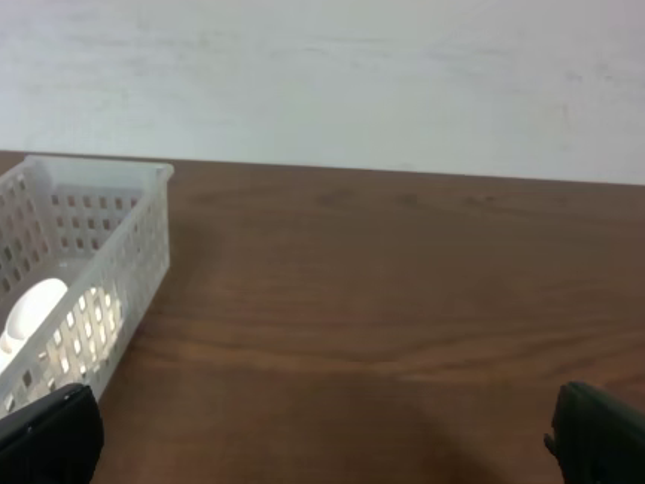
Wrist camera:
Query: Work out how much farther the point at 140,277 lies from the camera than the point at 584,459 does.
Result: 10.4 inches.
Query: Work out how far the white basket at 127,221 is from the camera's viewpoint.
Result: 12.3 inches.
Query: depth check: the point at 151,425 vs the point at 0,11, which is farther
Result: The point at 0,11.
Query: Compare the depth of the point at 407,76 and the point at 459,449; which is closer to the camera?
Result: The point at 459,449.
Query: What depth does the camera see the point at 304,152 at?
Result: 23.4 inches.
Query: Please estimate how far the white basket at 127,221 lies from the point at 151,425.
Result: 5.0 inches.
